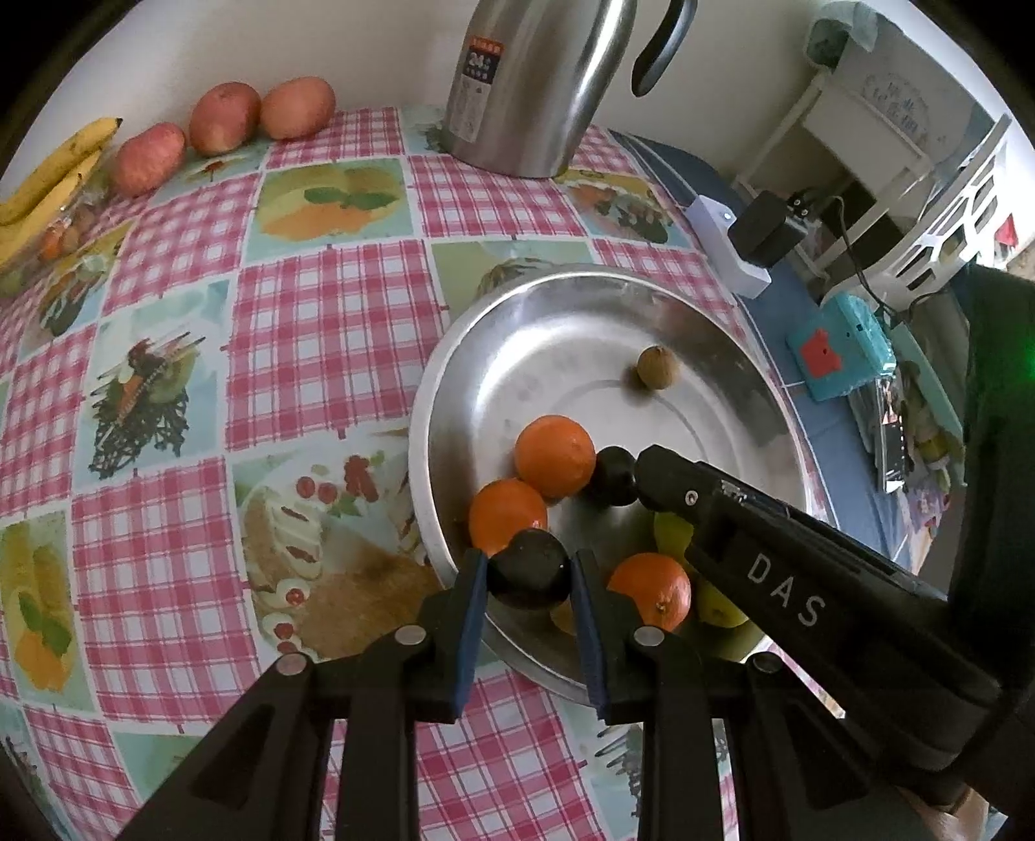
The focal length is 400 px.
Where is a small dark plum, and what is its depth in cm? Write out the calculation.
Pixel: (530, 576)
Edge pixels: (528, 529), (528, 609)
Size in pixels = 609 - 529 = 80 px
Real size ~ 2.5 cm
Distance = focal length * real size / size in pixels = 400 * 2.5 / 80 = 12.5 cm
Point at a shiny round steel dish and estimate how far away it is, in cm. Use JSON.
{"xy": [555, 343], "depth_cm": 21.6}
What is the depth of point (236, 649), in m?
0.12
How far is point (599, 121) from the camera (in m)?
0.36
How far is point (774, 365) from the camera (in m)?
0.29
